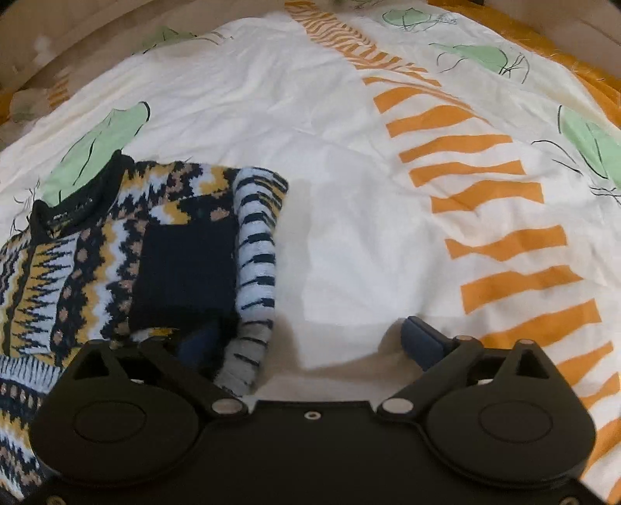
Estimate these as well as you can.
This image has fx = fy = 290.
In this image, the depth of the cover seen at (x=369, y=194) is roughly 172 millimeters.
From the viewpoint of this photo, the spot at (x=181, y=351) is 89 millimeters away.
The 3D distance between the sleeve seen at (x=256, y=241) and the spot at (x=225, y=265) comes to 22 millimeters.
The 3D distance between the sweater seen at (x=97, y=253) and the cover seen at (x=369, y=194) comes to 189 millimeters.
